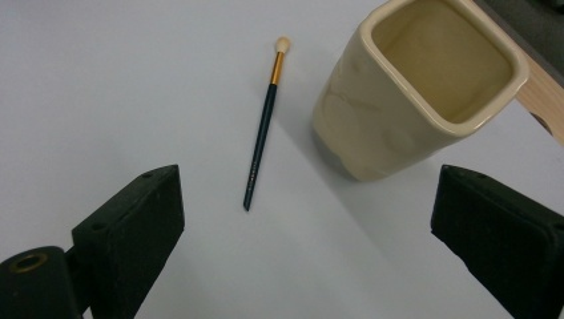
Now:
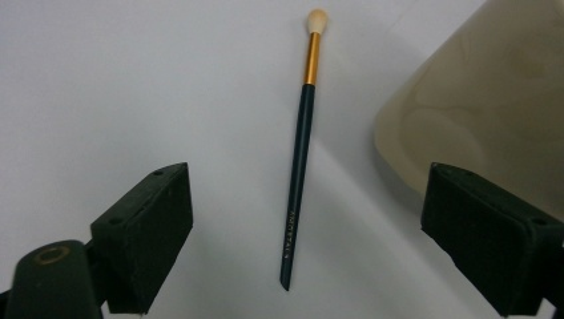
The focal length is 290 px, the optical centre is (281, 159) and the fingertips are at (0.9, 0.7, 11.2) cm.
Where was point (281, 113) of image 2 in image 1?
[253, 101]
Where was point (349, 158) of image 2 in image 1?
[296, 133]
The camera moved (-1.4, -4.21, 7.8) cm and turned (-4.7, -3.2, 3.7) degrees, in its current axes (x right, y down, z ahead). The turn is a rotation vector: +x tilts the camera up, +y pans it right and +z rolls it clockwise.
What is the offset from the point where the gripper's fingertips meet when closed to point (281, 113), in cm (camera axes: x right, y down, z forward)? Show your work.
Same point in image 1: (253, 101)
Lens distortion: small
With the camera's turn undone = (253, 101) rotated by (4.7, 3.2, -3.7) degrees = (264, 78)
Shift in y = 78 − 113 = -35 px
Pixels from centre = 78 − 159 = -81 px
Depth = (focal length × move down − pixels from centre × move ahead) ÷ shift = (290 × (-4.21) − (-81) × 7.8) ÷ (-35) = (-1220.9 − (-631.8)) ÷ (-35) = -589.1 ÷ (-35) = 16.8 cm
Right of the camera = (x − centre x) × depth ÷ focal length = (281 − 281) × 16.8 ÷ 290 = 0.0 cm
Down from the camera = (y − centre y) × depth ÷ focal length = (113 − 159) × 16.8 ÷ 290 = -2.7 cm
From the fingertips = (right, down, depth) − fingertips = (0.0, -2.7, 16.8) − (0.9, 0.7, 11.2) = (-0.9, -3.4, 5.6) cm
Would closing now pinch that exact spot? no
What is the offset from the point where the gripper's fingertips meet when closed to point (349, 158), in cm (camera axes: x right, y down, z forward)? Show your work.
Same point in image 1: (296, 133)
Lens distortion: small
With the camera's turn undone = (296, 133) rotated by (4.7, 3.2, -3.7) degrees = (310, 107)
Shift in y = 107 − 158 = -51 px
Pixels from centre = 107 − 159 = -52 px
Depth = (focal length × move down − pixels from centre × move ahead) ÷ shift = (290 × (-4.21) − (-52) × 7.8) ÷ (-51) = (-1220.9 − (-405.6)) ÷ (-51) = -815.3 ÷ (-51) = 16.0 cm
Right of the camera = (x − centre x) × depth ÷ focal length = (349 − 281) × 16.0 ÷ 290 = 3.8 cm
Down from the camera = (y − centre y) × depth ÷ focal length = (158 − 159) × 16.0 ÷ 290 = -0.1 cm
From the fingertips = (right, down, depth) − fingertips = (3.8, -0.1, 16.0) − (0.9, 0.7, 11.2) = (2.9, -0.8, 4.8) cm
Would closing now pinch that exact spot? no
